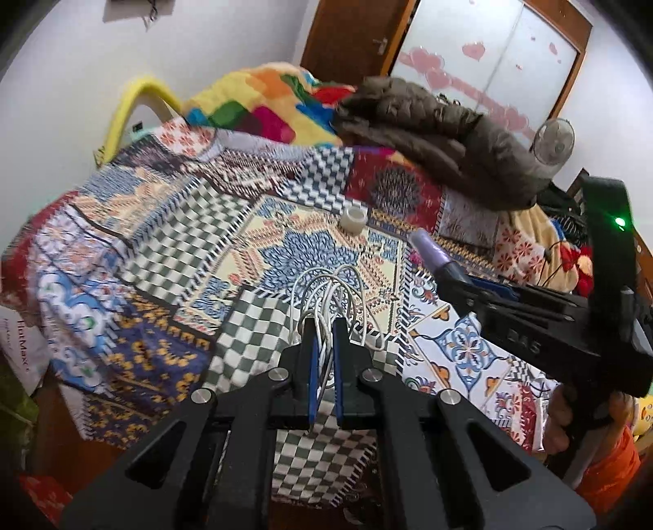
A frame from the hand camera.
lens-to-point (x=210, y=110) distance: 52.0 cm
point (x=262, y=385) distance from lens: 7.2 cm
point (x=449, y=190) distance to camera: 47.4 cm
point (x=515, y=381) camera depth: 26.2 cm
estimated depth of point (x=228, y=379): 20.4 cm
